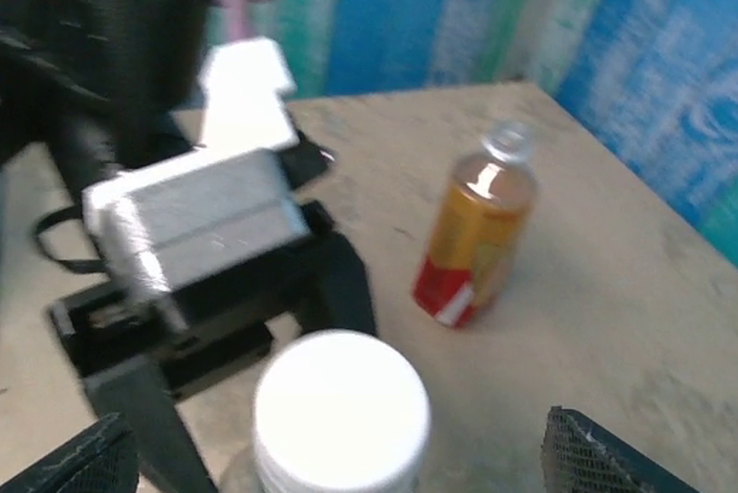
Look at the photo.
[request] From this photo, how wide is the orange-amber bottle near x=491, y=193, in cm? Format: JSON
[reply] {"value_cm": 6.2}
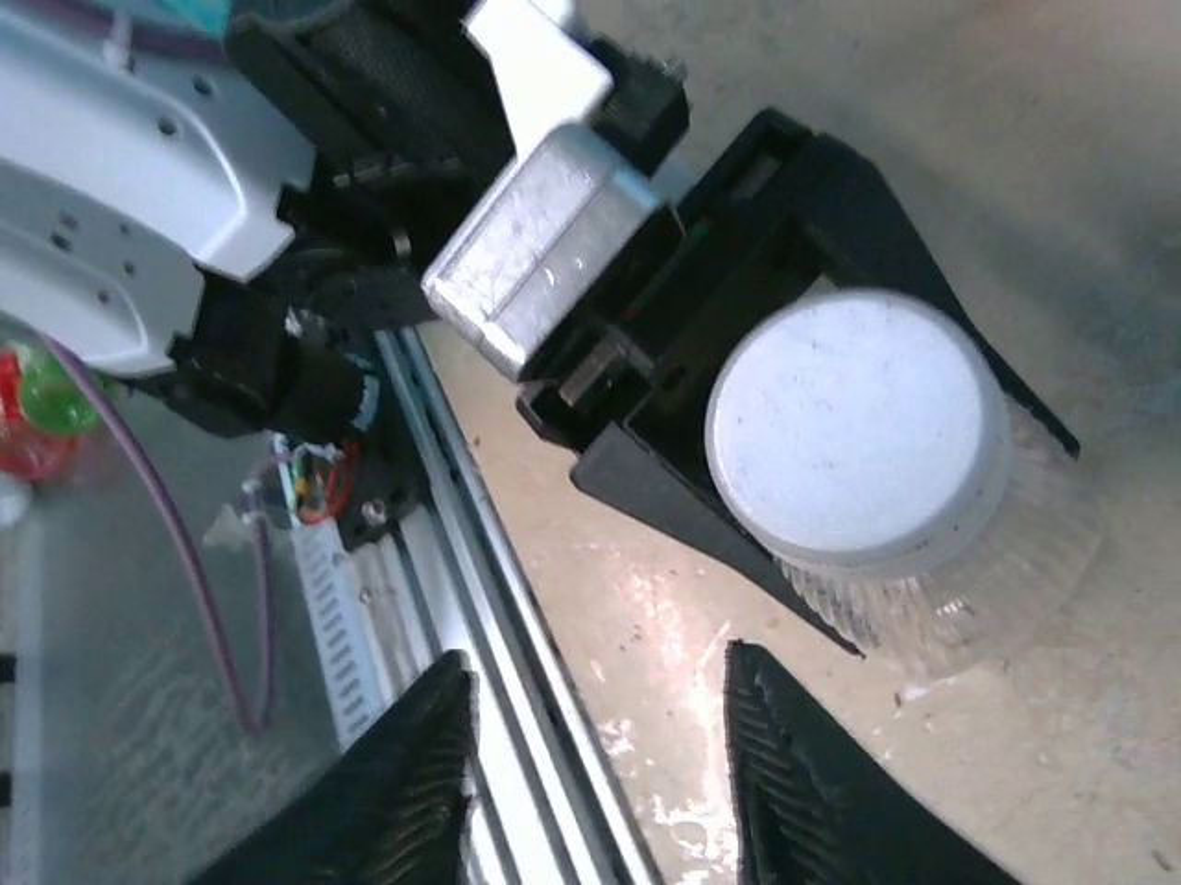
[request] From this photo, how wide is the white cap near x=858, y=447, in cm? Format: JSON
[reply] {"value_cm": 3.9}
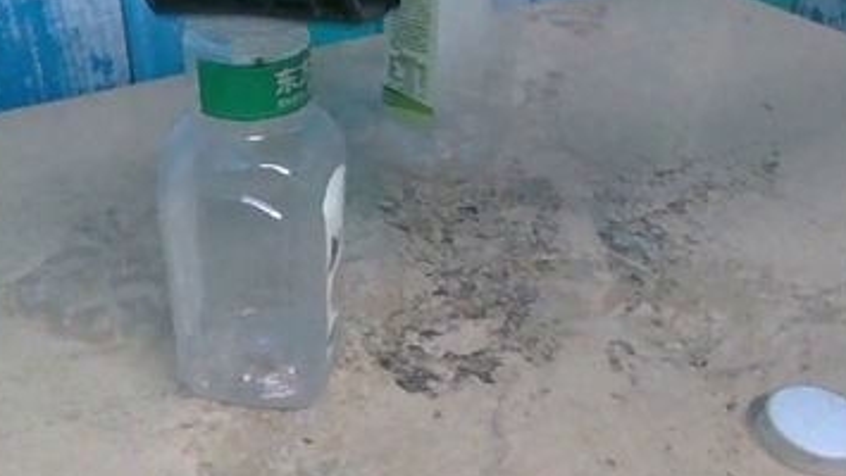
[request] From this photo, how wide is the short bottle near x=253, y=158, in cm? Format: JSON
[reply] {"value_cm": 6.1}
